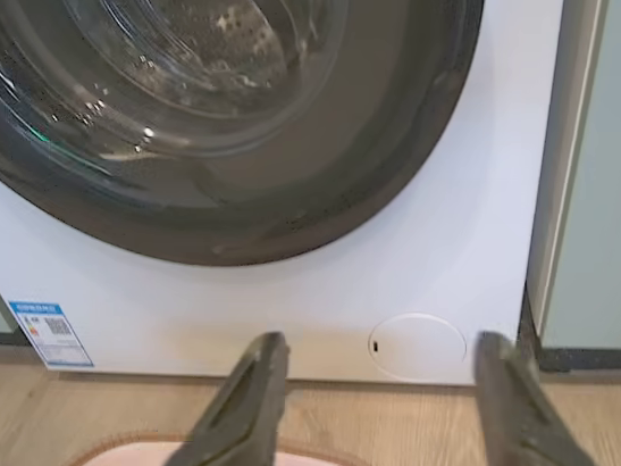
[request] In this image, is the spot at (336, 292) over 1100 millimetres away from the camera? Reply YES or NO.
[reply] NO
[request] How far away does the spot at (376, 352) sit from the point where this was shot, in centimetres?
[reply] around 64.1 centimetres
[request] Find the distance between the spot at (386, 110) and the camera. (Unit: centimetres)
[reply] around 43.8 centimetres
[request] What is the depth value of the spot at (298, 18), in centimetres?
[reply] around 45.9 centimetres
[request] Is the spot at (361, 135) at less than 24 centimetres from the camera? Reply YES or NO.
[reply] NO
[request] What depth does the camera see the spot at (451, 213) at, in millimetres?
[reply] around 517 millimetres
